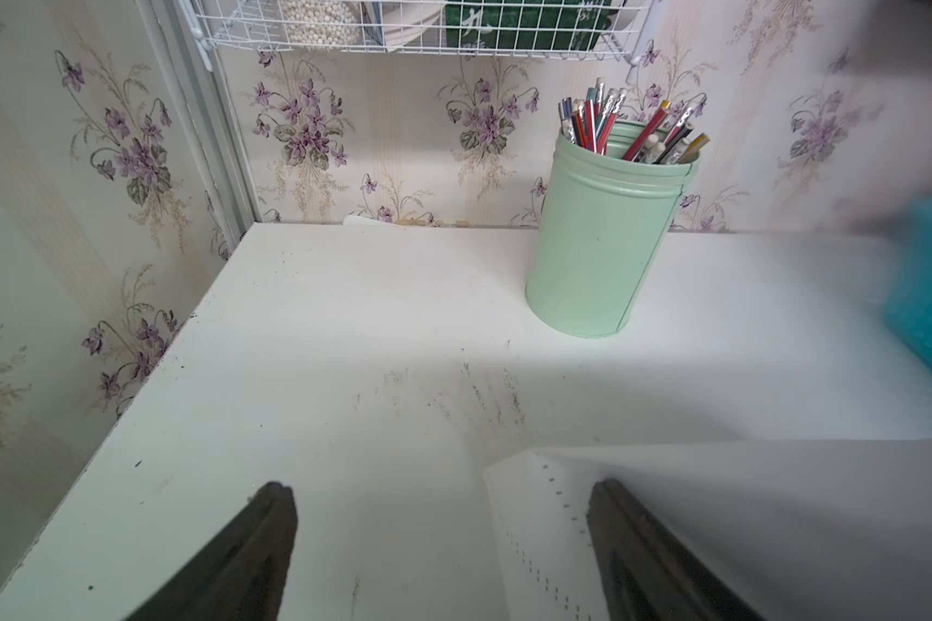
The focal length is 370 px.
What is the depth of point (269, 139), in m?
0.46
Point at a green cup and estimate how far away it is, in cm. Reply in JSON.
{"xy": [612, 200], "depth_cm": 26.3}
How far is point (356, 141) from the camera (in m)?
0.46
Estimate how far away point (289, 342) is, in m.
0.33
